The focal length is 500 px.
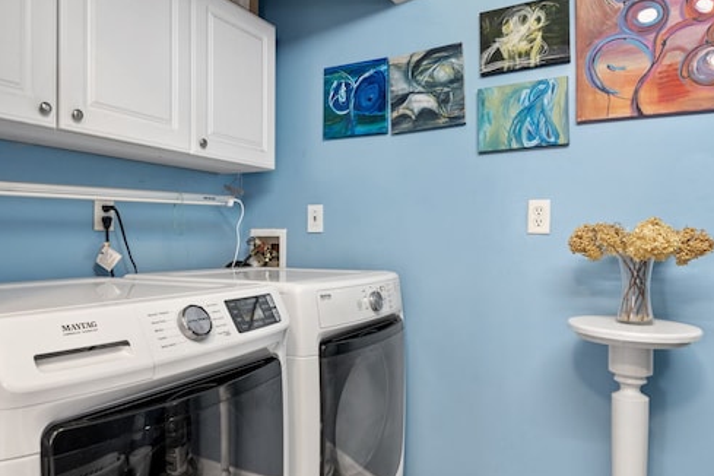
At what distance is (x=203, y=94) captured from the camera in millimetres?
1810

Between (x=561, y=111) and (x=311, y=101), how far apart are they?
106 cm

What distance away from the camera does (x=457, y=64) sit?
1.85 meters

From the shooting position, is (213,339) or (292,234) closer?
(213,339)

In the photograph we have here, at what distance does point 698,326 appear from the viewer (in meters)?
1.46

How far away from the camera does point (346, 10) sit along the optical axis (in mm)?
2121

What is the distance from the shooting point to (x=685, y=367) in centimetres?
148

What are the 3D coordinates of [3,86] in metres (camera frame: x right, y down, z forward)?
(-0.87, -0.37, 1.26)

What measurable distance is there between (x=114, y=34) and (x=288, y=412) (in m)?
1.21

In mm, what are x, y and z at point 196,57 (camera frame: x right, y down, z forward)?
(-566, -638, 1773)

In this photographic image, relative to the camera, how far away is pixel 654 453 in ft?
4.98

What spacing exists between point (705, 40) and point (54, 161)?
2088mm

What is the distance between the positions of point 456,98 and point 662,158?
721 millimetres

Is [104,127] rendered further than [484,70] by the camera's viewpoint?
No

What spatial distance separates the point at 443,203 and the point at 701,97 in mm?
875

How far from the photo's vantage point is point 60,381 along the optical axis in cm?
77

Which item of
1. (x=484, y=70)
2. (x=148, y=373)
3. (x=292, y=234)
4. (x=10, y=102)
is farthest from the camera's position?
(x=292, y=234)

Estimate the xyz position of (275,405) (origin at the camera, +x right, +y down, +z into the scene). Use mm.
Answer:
(-196, 403, 1207)

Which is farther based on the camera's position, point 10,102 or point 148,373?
point 10,102

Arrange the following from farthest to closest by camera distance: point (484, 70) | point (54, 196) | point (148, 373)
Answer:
point (484, 70)
point (54, 196)
point (148, 373)

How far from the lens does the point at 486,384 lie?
5.86ft

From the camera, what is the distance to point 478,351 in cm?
181

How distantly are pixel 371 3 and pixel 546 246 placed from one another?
1220 mm
